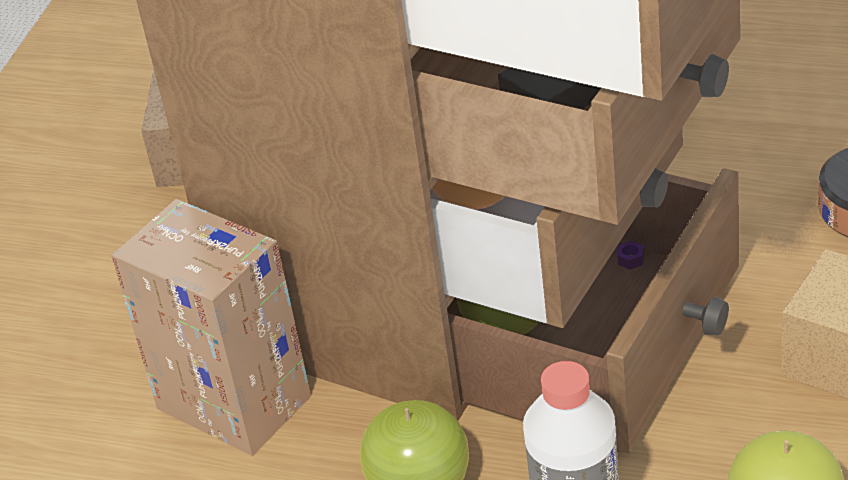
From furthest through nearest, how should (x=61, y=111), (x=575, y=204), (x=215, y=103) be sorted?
(x=61, y=111) > (x=215, y=103) > (x=575, y=204)

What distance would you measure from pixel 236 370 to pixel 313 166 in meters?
0.158

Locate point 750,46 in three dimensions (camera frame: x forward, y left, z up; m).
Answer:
(1.669, -0.283, 0.168)

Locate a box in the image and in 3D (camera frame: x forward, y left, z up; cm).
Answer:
(213, 324), at (129.1, 14.1, -5.7)

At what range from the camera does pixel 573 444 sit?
1215 millimetres

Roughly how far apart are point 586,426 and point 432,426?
0.120 m

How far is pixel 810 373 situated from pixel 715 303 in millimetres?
87

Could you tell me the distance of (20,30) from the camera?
3443 mm

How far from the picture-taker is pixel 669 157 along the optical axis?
137.9 cm

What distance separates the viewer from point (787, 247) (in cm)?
147.4

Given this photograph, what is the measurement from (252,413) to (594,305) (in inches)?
10.65

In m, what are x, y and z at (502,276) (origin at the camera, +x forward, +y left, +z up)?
(1.271, -0.052, -0.024)

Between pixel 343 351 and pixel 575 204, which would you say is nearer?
pixel 575 204

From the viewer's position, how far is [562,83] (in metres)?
1.254

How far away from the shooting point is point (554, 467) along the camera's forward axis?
122.7 cm

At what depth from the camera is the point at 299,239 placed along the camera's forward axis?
4.361 ft

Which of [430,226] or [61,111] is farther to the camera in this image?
[61,111]

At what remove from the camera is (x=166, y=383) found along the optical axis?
1386 millimetres
